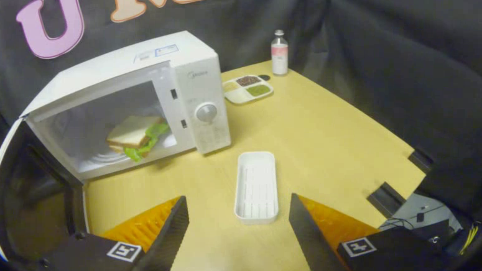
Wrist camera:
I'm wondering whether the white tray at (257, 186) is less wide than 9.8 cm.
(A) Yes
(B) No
A
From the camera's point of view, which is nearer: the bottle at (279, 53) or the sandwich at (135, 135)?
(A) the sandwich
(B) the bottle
A
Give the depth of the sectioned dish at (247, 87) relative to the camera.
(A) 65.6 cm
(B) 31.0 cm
A
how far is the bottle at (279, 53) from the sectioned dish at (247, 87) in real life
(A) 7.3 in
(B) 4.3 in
A
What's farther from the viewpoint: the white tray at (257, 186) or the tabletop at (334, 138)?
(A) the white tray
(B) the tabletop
B
